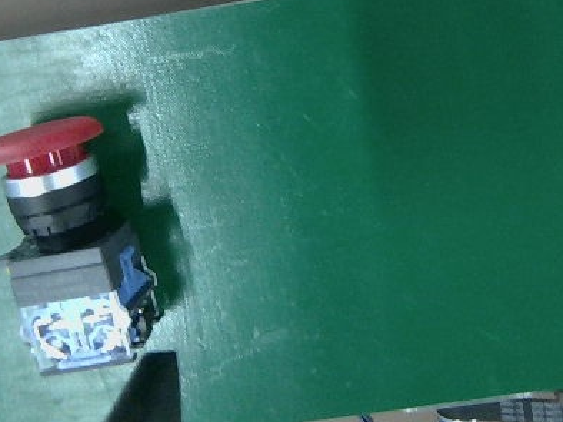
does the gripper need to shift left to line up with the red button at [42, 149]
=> yes
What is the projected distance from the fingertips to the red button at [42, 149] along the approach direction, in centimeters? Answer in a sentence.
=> The forward offset of the red button at [42, 149] from the gripper's fingertips along the approach axis is 5.7 centimeters.
